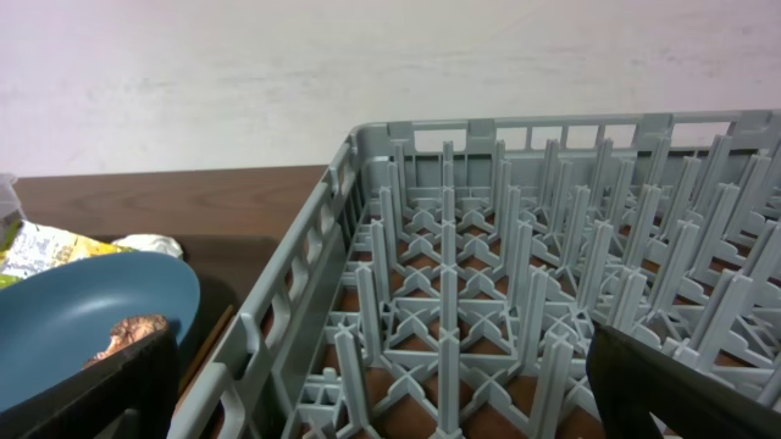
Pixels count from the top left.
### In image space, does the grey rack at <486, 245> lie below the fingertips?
no

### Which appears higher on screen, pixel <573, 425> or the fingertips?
the fingertips

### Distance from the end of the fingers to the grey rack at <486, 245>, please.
0.295 meters

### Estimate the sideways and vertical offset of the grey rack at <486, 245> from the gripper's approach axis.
right: 0.092 meters, down: 0.108 meters

